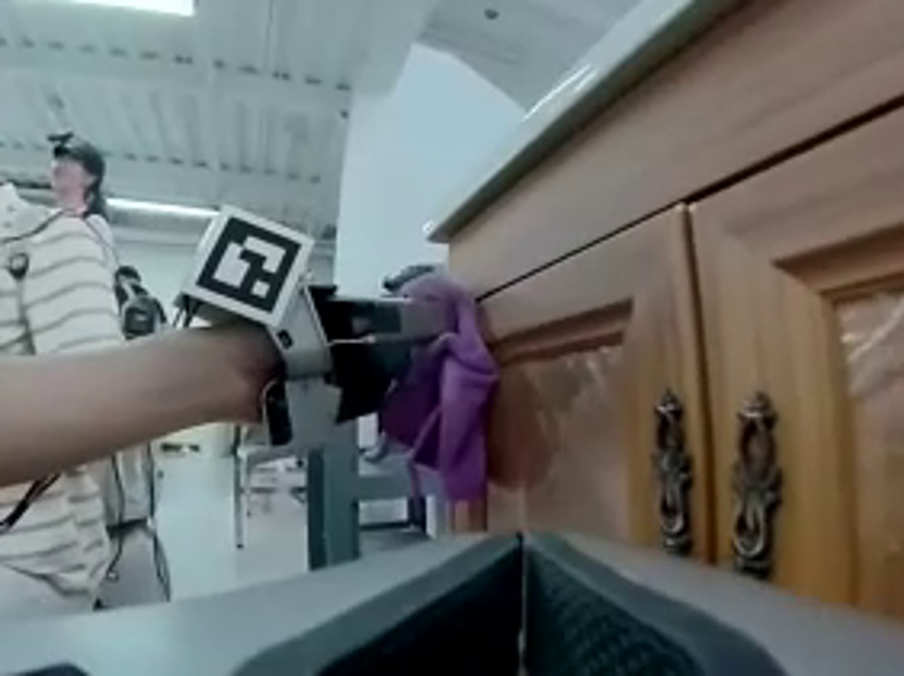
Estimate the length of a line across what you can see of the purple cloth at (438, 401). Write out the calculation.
Physical span ≈ 15.2 cm
Opposite edges: (430, 472), (452, 281)
Apparent span = sqrt((452 - 430)^2 + (472 - 281)^2) = 192 px
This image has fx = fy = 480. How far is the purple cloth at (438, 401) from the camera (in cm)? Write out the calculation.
Depth = focal length * physical span / apparent span = 480 * 15.2 / 192 = 38.0 cm
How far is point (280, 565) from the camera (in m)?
1.589
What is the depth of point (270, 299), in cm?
27.6
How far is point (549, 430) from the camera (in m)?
0.290
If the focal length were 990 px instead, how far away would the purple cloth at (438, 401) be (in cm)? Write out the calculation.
Depth = focal length * physical span / apparent span = 990 * 15.2 / 192 = 78.4 cm
